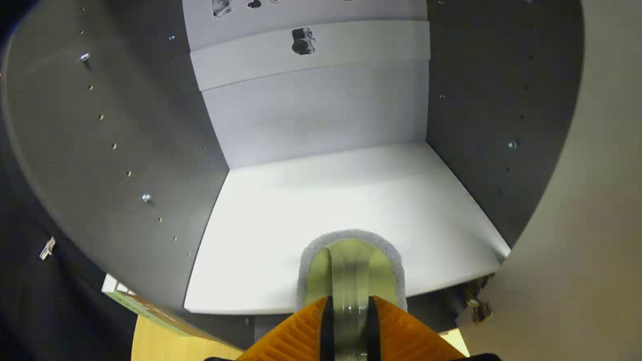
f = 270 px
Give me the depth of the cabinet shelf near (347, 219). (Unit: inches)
11.4
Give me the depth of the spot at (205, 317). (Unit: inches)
9.8
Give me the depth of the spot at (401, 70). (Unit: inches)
13.6
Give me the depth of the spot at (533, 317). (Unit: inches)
6.1
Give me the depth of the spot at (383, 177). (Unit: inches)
13.7
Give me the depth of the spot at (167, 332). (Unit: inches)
18.7
